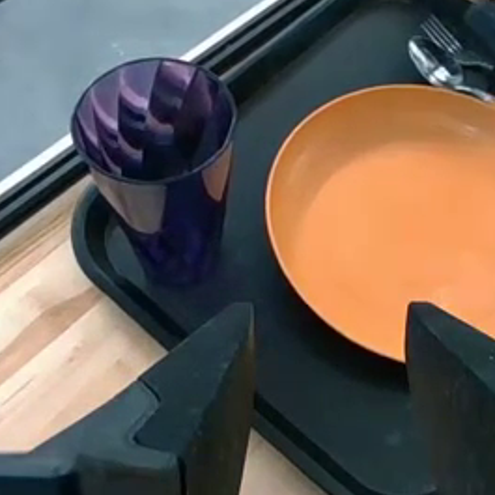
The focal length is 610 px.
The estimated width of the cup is 7.8 cm.
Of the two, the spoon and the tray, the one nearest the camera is the tray.
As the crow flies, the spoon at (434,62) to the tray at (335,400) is 34.2 cm.
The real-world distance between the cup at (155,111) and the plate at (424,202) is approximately 24.5 cm.
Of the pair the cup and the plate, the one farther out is the plate.
